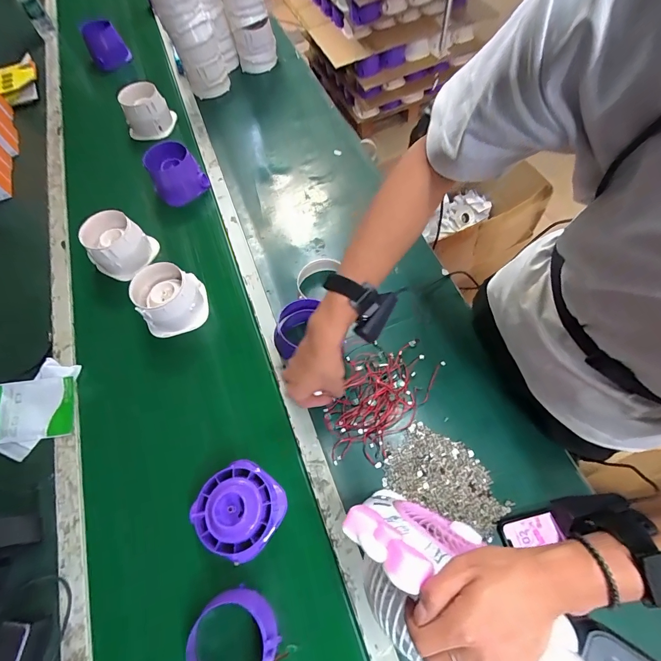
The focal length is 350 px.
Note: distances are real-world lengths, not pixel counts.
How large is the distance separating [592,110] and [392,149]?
6.752ft

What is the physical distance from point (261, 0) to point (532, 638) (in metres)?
1.481

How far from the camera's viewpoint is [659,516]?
0.315 meters

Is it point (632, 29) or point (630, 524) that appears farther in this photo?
point (630, 524)

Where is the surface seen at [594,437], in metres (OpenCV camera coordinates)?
(0.367, 0.149, 0.484)

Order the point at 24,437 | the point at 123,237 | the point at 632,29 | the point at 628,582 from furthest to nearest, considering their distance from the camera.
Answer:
the point at 123,237, the point at 24,437, the point at 628,582, the point at 632,29

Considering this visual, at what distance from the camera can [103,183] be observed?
1.529 m

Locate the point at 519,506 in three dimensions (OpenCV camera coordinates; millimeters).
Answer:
(311, 290, 574)

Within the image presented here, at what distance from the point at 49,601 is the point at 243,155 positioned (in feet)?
3.470

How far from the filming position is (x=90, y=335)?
2.650ft

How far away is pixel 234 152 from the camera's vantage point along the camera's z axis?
39.79 inches

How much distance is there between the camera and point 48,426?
2.217 ft

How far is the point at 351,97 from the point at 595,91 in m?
2.183

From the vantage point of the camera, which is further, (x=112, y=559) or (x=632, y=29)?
(x=112, y=559)

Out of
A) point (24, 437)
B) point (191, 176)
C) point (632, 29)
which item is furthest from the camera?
point (191, 176)

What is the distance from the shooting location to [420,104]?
6.565ft

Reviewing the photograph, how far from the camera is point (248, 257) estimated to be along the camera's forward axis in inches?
32.60

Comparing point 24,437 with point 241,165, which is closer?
point 24,437

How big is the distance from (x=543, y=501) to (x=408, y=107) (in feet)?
6.846

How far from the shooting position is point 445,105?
36.2 centimetres

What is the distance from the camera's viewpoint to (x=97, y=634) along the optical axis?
0.541 meters

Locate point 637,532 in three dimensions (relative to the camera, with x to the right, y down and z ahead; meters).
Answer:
(0.268, 0.176, 0.304)

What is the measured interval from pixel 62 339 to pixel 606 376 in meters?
0.968
